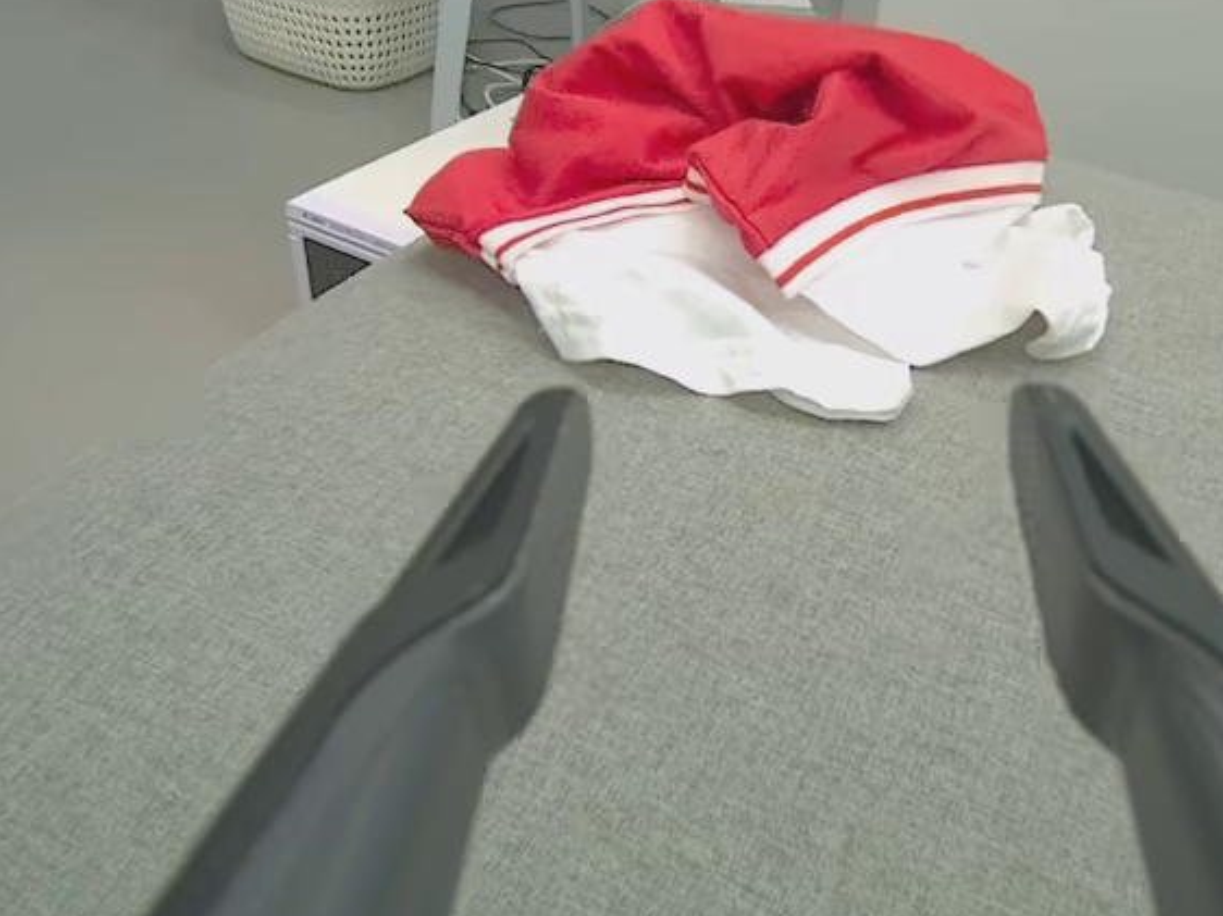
### The length of the garment @ (x=747, y=207) is what (cm)? Answer in a sentence.
I make the garment @ (x=747, y=207) about 23.5 centimetres.

### What's the camera's distance to the garment @ (x=747, y=207) (cm)? Answer in a sentence.
The camera is 32.9 centimetres from the garment @ (x=747, y=207).

